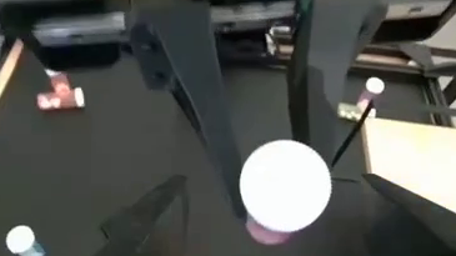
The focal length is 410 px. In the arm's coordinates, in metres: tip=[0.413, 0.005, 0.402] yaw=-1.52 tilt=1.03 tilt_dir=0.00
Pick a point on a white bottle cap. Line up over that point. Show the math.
White bottle cap: at (285, 176)
Where the gripper would land: (268, 199)
Offset right in the image ≈ 0.004 m
Offset up in the image ≈ 0.006 m
Image right, in the arm's axes = (cos(yaw), sin(yaw)) = (cos(-1.52), sin(-1.52)) = (0.051, -0.999)
Image up, in the arm's axes = (-sin(yaw), cos(yaw)) = (0.999, 0.051)
Move = offset right * image right + offset up * image up = 0.004 * (0.051, -0.999) + 0.006 * (0.999, 0.051) = (0.006, -0.004) m
New position = tip + move = (0.413, 0.005) + (0.006, -0.004) = (0.419, 0.001) m
Length of the move = sqrt(0.006^2 + (-0.004)^2) = 0.007 m
Lined up to begin with (within 0.02 m)? 0.007 < 0.02, so yes
